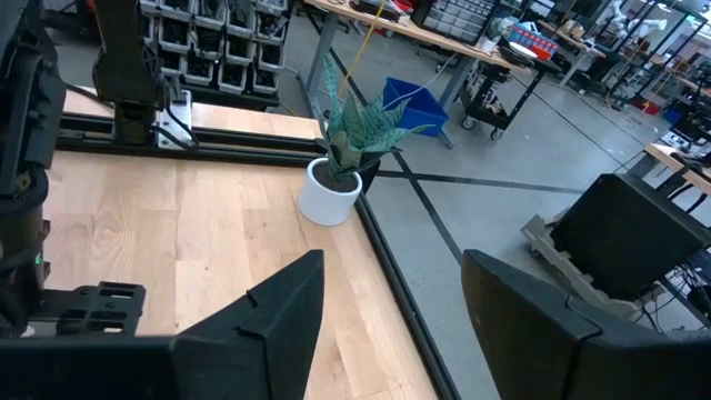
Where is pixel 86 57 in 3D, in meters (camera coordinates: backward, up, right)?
(-2.079, 0.846, -1.587)

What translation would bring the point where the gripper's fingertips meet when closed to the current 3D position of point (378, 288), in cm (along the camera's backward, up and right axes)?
(-43.9, -11.3, 2.2)

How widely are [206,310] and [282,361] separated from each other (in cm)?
41.2

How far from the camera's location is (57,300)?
258 mm

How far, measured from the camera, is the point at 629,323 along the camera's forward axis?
0.203 feet

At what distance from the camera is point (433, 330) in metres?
1.58

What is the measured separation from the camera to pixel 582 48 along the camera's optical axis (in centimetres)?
529.9

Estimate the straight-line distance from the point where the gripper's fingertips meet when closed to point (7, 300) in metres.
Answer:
0.25

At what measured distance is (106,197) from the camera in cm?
49.5

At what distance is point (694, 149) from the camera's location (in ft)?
7.21

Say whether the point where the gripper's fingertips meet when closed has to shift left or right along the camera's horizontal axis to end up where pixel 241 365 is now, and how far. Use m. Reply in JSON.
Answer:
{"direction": "left", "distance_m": 0.027}

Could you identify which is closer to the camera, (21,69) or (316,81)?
(21,69)

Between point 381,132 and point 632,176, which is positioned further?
point 632,176

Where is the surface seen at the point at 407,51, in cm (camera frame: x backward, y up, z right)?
(-447.8, 187.8, 62.4)

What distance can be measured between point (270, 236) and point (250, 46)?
6.024 feet

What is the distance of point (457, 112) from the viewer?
3631 mm

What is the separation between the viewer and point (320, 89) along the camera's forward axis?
288.5 cm

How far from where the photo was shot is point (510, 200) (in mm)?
2685

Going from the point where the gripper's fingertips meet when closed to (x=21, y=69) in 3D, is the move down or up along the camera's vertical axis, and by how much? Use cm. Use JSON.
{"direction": "up", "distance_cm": 8.6}

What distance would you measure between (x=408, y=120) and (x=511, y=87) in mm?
1878

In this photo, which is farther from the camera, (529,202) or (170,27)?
(529,202)

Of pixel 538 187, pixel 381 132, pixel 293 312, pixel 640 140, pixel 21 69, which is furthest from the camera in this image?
pixel 640 140

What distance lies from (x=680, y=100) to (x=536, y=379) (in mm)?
7129

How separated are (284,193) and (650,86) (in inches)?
265.14

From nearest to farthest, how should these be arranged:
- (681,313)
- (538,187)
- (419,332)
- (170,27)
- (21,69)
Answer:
(21,69), (419,332), (170,27), (681,313), (538,187)

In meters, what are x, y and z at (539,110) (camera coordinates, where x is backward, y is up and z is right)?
(-4.738, 1.212, 2.417)

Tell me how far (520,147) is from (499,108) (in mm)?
448
